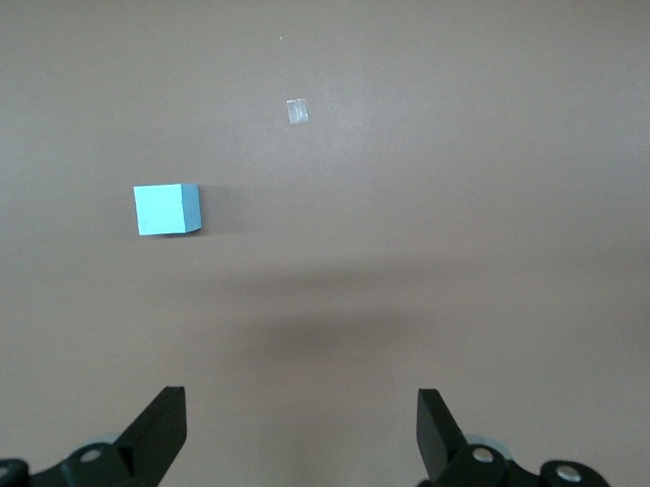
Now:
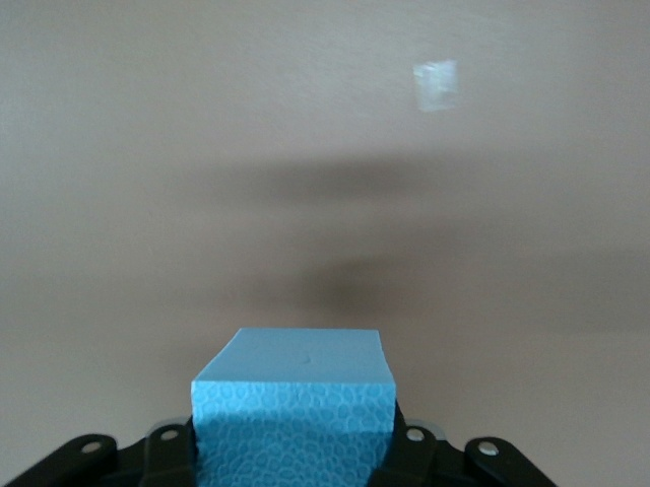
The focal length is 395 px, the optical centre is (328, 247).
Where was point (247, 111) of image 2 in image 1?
[197, 121]
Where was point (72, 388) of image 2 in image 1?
[75, 299]
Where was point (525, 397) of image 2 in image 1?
[363, 291]
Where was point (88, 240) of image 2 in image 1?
[99, 196]
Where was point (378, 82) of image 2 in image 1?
[265, 107]
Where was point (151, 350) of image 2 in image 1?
[132, 268]
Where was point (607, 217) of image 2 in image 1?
[390, 178]
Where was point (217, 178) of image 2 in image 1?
[179, 157]
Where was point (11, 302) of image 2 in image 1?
[42, 238]
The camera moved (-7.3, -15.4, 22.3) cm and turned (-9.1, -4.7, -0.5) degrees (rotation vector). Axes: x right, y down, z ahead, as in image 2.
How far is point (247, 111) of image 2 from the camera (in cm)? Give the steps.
Same point in image 1: (197, 121)
Lens distortion: small
Corrected for the turn = (197, 121) rotated by (9.1, 4.7, 0.5) degrees = (226, 51)
Disparity in y = 51 − 111 = -60 px
Pixels from centre = 51 − 247 = -196 px
Depth = (focal length × move down − pixels from centre × move ahead) ÷ disparity = (395 × (-15.4) − (-196) × 22.3) ÷ (-60) = (-6083 − (-4370.8)) ÷ (-60) = -1712.2 ÷ (-60) = 28.5 cm
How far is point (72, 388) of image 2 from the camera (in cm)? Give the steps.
Same point in image 1: (75, 299)
Lens distortion: small
Corrected for the turn = (75, 299) rotated by (9.1, 4.7, 0.5) degrees = (120, 233)
Disparity in y = 233 − 388 = -155 px
Pixels from centre = 233 − 247 = -14 px
Depth = (focal length × move down − pixels from centre × move ahead) ÷ disparity = (395 × (-15.4) − (-14) × 22.3) ÷ (-155) = (-6083 − (-312.2)) ÷ (-155) = -5770.8 ÷ (-155) = 37.2 cm
